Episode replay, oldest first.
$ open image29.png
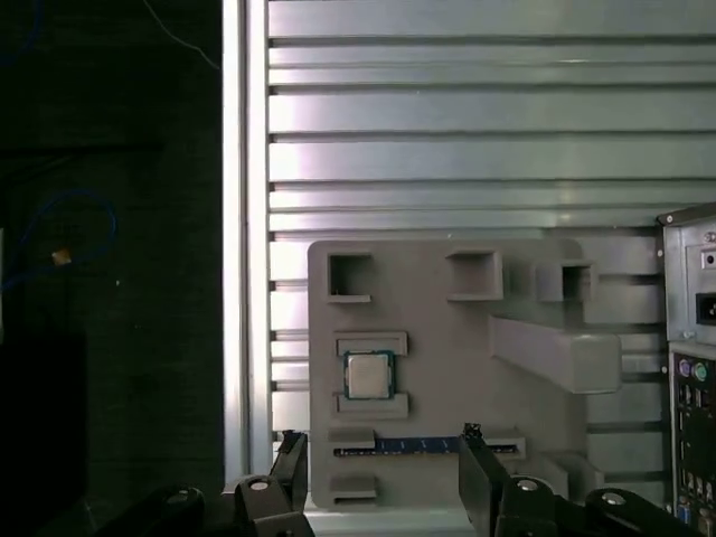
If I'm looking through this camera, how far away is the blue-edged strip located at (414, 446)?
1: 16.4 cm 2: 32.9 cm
2: 32.9 cm
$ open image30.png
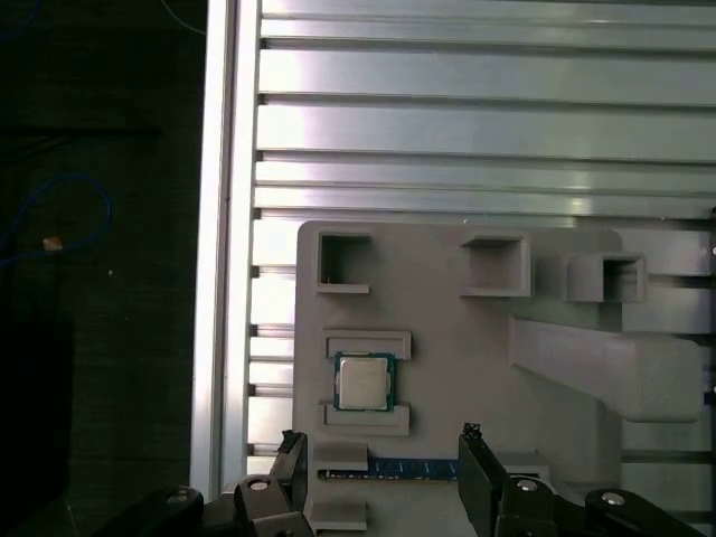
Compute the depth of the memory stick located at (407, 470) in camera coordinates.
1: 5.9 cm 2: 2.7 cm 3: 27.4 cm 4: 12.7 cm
3: 27.4 cm
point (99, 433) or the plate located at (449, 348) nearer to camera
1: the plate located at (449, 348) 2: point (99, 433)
1: the plate located at (449, 348)
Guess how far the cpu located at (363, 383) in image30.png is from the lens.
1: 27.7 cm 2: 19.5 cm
1: 27.7 cm
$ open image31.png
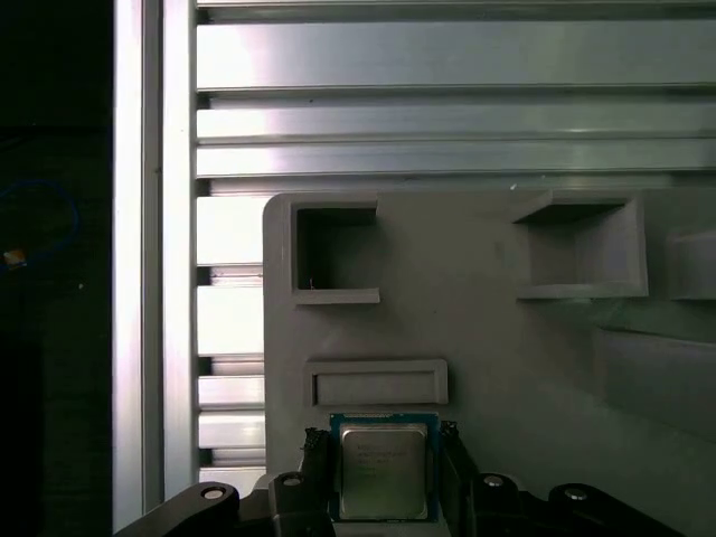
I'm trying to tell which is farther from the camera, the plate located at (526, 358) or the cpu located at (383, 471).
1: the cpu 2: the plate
2: the plate
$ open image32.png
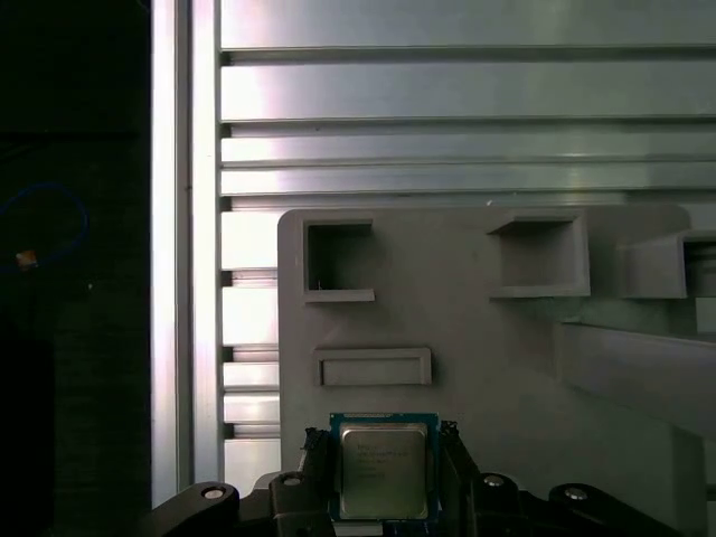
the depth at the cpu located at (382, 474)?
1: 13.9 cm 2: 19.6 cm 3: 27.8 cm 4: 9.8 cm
1: 13.9 cm
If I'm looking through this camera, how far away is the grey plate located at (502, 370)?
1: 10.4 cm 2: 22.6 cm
2: 22.6 cm
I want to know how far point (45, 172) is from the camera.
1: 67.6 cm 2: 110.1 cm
2: 110.1 cm
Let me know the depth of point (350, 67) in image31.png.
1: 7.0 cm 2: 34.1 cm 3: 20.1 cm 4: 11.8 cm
3: 20.1 cm
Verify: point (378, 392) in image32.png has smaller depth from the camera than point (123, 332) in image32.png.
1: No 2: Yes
2: Yes
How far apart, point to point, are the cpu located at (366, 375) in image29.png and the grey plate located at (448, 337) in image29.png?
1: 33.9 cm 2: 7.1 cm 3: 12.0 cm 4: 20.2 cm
2: 7.1 cm
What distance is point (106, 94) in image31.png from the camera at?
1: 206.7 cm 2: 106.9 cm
2: 106.9 cm
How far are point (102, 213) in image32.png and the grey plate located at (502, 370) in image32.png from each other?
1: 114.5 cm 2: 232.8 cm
1: 114.5 cm
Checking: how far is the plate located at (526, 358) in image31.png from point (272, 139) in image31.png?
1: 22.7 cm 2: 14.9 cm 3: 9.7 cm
2: 14.9 cm
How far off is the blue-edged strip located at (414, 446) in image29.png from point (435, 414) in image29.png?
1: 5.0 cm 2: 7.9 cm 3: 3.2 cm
3: 3.2 cm
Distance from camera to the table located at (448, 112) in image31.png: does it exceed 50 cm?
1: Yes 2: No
2: No
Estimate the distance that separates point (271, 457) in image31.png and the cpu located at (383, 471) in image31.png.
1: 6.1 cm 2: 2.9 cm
1: 6.1 cm
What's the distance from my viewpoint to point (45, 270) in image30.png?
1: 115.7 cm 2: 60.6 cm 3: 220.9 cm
1: 115.7 cm
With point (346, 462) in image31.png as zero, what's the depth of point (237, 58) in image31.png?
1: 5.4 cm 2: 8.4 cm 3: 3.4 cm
1: 5.4 cm
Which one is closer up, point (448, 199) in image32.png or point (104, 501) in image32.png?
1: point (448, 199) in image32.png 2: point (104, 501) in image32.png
1: point (448, 199) in image32.png
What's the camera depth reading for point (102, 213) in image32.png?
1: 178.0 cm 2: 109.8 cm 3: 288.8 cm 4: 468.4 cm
2: 109.8 cm
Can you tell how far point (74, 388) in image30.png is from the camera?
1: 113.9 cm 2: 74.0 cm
1: 113.9 cm
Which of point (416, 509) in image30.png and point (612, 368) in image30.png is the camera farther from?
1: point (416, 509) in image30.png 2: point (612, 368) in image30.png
1: point (416, 509) in image30.png
